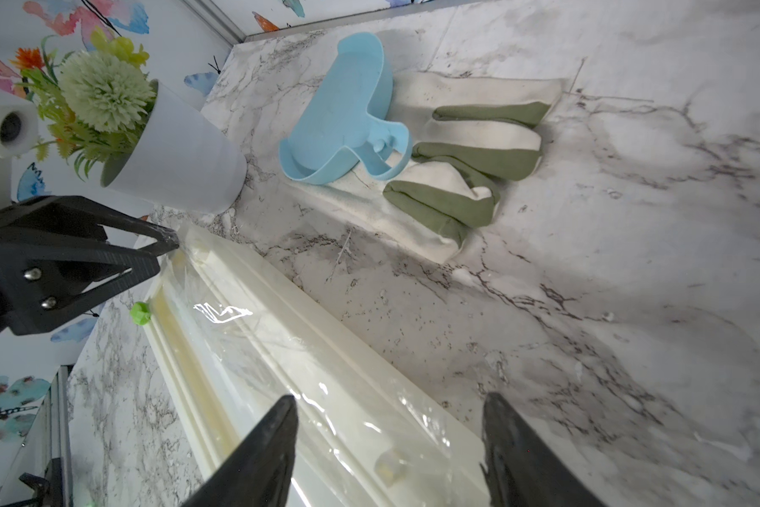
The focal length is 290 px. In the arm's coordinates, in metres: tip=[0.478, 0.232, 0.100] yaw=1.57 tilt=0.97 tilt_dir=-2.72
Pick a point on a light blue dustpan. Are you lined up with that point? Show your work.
Light blue dustpan: pixel (341, 134)
Where the gripper would land, going straight down: (462, 397)
Error right in the image: about -0.094 m
Error up in the image: about 0.218 m
Image right, in the arm's axes = (cos(yaw), sin(yaw)) = (cos(1.57), sin(1.57)) = (0.001, 1.000)
Image up, in the arm's axes = (-sin(yaw), cos(yaw)) = (-1.000, 0.001)
Move = error right * image right + error up * image up = -0.094 * (0.001, 1.000) + 0.218 * (-1.000, 0.001) = (-0.218, -0.094) m
New position = tip + move = (0.478, 0.232) + (-0.218, -0.094) = (0.260, 0.138) m
Length of the move = sqrt((-0.218)^2 + (-0.094)^2) = 0.237 m
Lined up (within 0.02 m)? 0.237 >= 0.02, so no
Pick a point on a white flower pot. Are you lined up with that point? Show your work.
White flower pot: pixel (183, 170)
Where the gripper would land, going straight down: (462, 397)
Error right in the image: about -0.270 m
Error up in the image: about 0.207 m
Image right, in the arm's axes = (cos(yaw), sin(yaw)) = (cos(1.57), sin(1.57)) = (0.001, 1.000)
Image up, in the arm's axes = (-sin(yaw), cos(yaw)) = (-1.000, 0.001)
Move = error right * image right + error up * image up = -0.270 * (0.001, 1.000) + 0.207 * (-1.000, 0.001) = (-0.207, -0.270) m
New position = tip + move = (0.478, 0.232) + (-0.207, -0.270) = (0.271, -0.038) m
Length of the move = sqrt((-0.207)^2 + (-0.270)^2) = 0.340 m
Lined up (within 0.02 m)? 0.340 >= 0.02, so no
